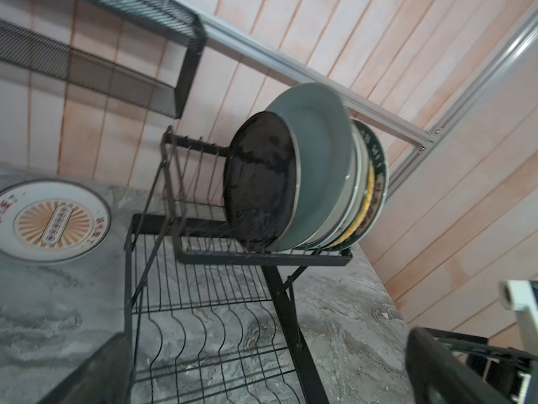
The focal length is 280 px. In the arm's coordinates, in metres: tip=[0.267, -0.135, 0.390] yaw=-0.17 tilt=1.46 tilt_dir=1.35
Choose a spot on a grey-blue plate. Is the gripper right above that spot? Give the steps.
Grey-blue plate: pixel (310, 107)
Where the gripper would land: below the image
Error right in the image ≈ 0.070 m
Error up in the image ≈ 0.323 m
Image right, in the arm's axes = (cos(yaw), sin(yaw)) = (cos(-0.17), sin(-0.17)) = (0.986, -0.169)
Image up, in the arm's axes = (-sin(yaw), cos(yaw)) = (0.169, 0.986)
Move = error right × image right + error up × image up = 0.070 × (0.986, -0.169) + 0.323 × (0.169, 0.986) = (0.124, 0.307) m
Goal = tip + move = (0.267, -0.135) + (0.124, 0.307) = (0.391, 0.172) m
Distance to move = √(0.124² + 0.307²) = 0.331 m
Lined up (within 0.02 m)? 0.331 ≥ 0.02, so no
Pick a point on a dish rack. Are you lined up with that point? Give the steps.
Dish rack: pixel (225, 367)
Where the gripper would land: below the image
Error right in the image ≈ 0.118 m
Error up in the image ≈ 0.177 m
Image right, in the arm's axes = (cos(yaw), sin(yaw)) = (cos(-0.17), sin(-0.17)) = (0.986, -0.169)
Image up, in the arm's axes = (-sin(yaw), cos(yaw)) = (0.169, 0.986)
Move = error right × image right + error up × image up = 0.118 × (0.986, -0.169) + 0.177 × (0.169, 0.986) = (0.146, 0.155) m
Goal = tip + move = (0.267, -0.135) + (0.146, 0.155) = (0.413, 0.020) m
Distance to move = √(0.146² + 0.155²) = 0.213 m
Lined up (within 0.02 m)? 0.213 ≥ 0.02, so no
